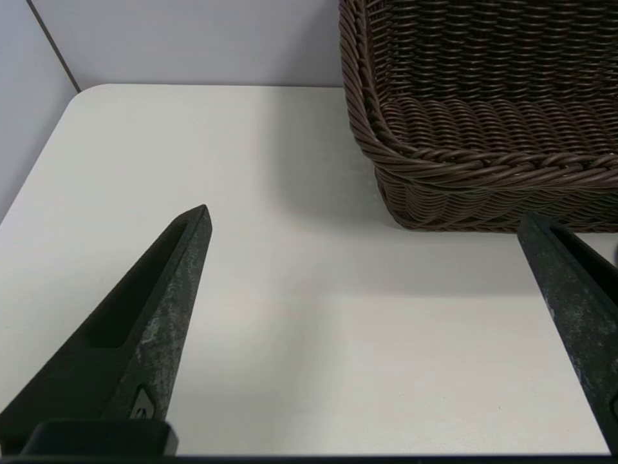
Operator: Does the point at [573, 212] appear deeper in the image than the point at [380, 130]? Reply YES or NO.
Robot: YES
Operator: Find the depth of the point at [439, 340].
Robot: 23.9 centimetres
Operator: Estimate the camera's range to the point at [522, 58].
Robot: 32.4 centimetres
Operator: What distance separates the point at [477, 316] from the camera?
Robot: 24.8 centimetres
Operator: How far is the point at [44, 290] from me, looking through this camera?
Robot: 26.5 centimetres
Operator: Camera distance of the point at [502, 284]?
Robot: 25.9 centimetres
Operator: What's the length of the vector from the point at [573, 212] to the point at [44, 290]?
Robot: 33.2 centimetres
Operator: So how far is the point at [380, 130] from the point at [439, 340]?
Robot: 12.6 centimetres
